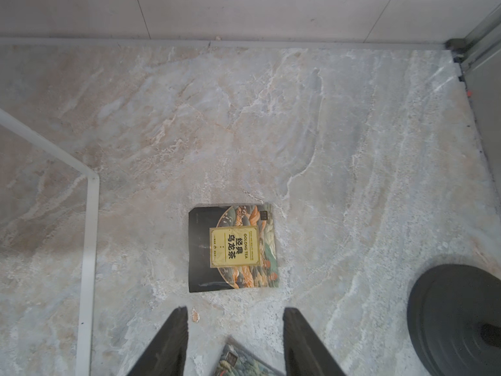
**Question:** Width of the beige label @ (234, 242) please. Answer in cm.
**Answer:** 5.0

